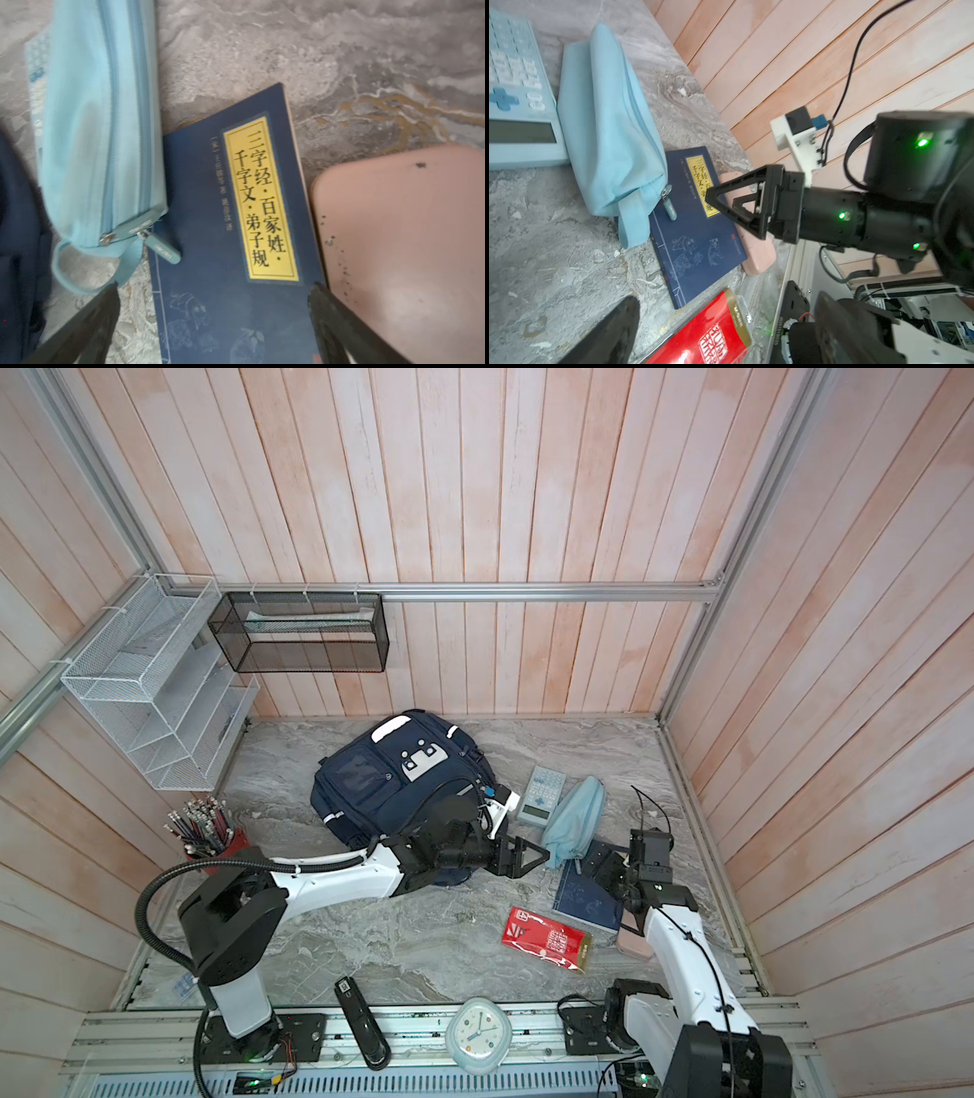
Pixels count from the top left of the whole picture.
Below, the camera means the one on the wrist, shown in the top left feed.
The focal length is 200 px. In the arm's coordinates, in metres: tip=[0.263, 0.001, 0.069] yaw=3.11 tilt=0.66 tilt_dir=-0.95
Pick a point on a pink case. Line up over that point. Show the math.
Pink case: pixel (414, 252)
Going straight down, the gripper lands at: (240, 260)
Offset right in the picture ≈ 0.086 m
Offset up in the picture ≈ 0.018 m
Picture right, in the arm's axes = (cos(yaw), sin(yaw)) = (cos(3.11), sin(3.11)) = (-1.000, 0.032)
Picture up, in the arm's axes = (-sin(yaw), cos(yaw)) = (-0.032, -1.000)
Move = offset right × picture right + offset up × picture up = 0.086 × (-1.000, 0.032) + 0.018 × (-0.032, -1.000) = (-0.087, -0.015) m
Goal = tip + move = (0.263, 0.001) + (-0.087, -0.015) = (0.176, -0.014) m
Length of the move = √((-0.087)² + (-0.015)²) = 0.088 m
Lined up before moving (within 0.02 m)? 0.088 ≥ 0.02, so no
